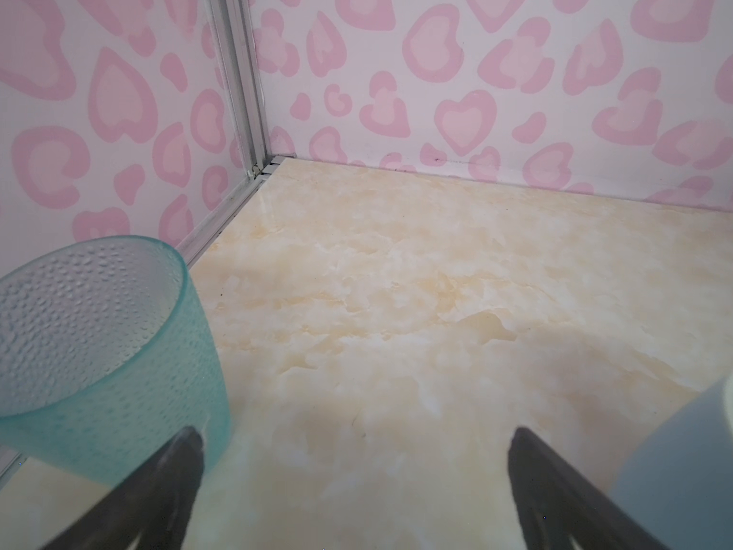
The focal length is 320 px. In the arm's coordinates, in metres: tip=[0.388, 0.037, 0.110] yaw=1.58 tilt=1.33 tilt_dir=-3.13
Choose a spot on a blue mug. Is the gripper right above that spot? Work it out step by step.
Blue mug: pixel (700, 472)
Going straight down, the gripper lands at: (346, 539)
Gap right in the picture ~ 0.113 m
Gap up in the picture ~ -0.002 m
Picture right, in the arm's axes = (cos(yaw), sin(yaw)) = (cos(1.58), sin(1.58)) = (-0.009, 1.000)
Picture up, in the arm's axes = (-sin(yaw), cos(yaw)) = (-1.000, -0.009)
Move = gap right * picture right + gap up * picture up = 0.113 * (-0.009, 1.000) + (-0.002) * (-1.000, -0.009) = (0.001, 0.113) m
New position = tip + move = (0.388, 0.037) + (0.001, 0.113) = (0.389, 0.150) m
Distance to move = sqrt(0.001**2 + 0.113**2) = 0.113 m
Lined up (within 0.02 m)? 0.113 >= 0.02, so no
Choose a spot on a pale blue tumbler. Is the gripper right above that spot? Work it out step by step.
Pale blue tumbler: pixel (78, 354)
Going straight down, the gripper lands at: (346, 539)
Gap right in the picture ~ -0.131 m
Gap up in the picture ~ 0.055 m
Picture right, in the arm's axes = (cos(yaw), sin(yaw)) = (cos(1.58), sin(1.58)) = (-0.009, 1.000)
Picture up, in the arm's axes = (-sin(yaw), cos(yaw)) = (-1.000, -0.009)
Move = gap right * picture right + gap up * picture up = -0.131 * (-0.009, 1.000) + 0.055 * (-1.000, -0.009) = (-0.054, -0.131) m
New position = tip + move = (0.388, 0.037) + (-0.054, -0.131) = (0.334, -0.094) m
Distance to move = sqrt((-0.054)**2 + (-0.131)**2) = 0.142 m
Lined up (within 0.02 m)? 0.142 >= 0.02, so no
